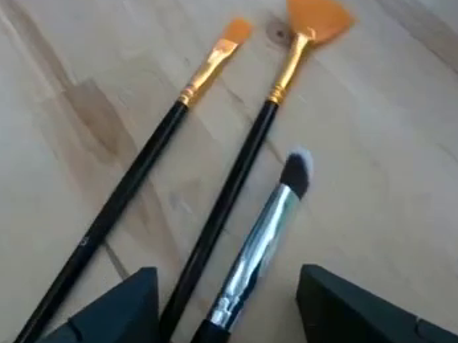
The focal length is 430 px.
left or right from the jaws to the thin dark-handled paintbrush near (320, 19): right
the thin dark-handled paintbrush near (320, 19) offset from the jaw tips along pointing direction (inches): 2.5
